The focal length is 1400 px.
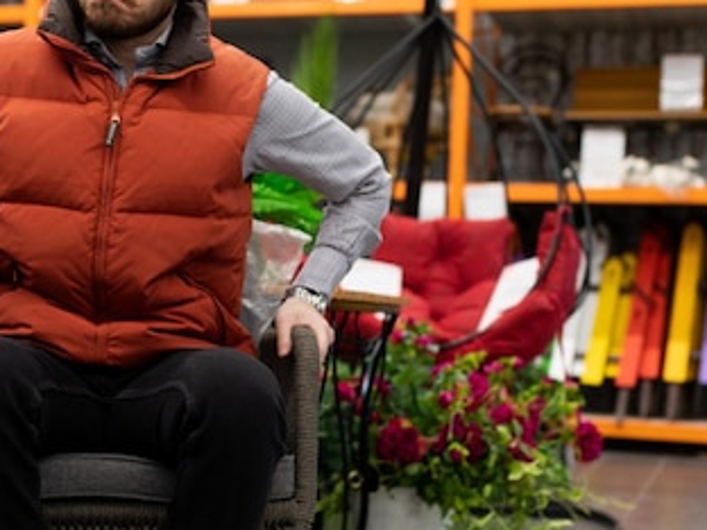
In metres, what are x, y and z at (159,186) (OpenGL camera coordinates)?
(-0.25, 0.10, -1.79)

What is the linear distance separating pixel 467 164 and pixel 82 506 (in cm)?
473

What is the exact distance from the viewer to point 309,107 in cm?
199

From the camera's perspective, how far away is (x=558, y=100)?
22.4 feet

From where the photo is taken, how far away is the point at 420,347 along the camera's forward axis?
3064 mm

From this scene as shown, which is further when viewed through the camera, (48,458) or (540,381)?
(540,381)

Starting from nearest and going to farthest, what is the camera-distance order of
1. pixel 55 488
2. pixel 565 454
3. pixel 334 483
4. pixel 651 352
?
pixel 55 488 < pixel 334 483 < pixel 565 454 < pixel 651 352

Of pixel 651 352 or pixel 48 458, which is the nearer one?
pixel 48 458

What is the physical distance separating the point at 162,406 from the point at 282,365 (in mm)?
255

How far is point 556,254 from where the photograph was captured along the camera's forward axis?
12.4ft

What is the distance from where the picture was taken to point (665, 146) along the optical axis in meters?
6.66

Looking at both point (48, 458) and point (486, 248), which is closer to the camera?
point (48, 458)

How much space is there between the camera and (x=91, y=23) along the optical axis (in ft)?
6.13

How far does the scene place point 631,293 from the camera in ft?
20.6

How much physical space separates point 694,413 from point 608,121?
4.65ft

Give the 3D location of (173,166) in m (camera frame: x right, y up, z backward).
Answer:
(-0.23, 0.13, -1.80)

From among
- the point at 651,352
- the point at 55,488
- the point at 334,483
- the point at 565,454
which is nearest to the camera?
the point at 55,488

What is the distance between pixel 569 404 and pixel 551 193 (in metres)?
3.10

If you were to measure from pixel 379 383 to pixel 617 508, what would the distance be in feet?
5.69

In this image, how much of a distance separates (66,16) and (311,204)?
82 centimetres

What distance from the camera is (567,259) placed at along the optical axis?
3891 millimetres

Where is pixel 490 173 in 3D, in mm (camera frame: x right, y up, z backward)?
(654, 437, -6731)

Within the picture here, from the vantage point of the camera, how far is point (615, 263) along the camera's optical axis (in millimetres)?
6292
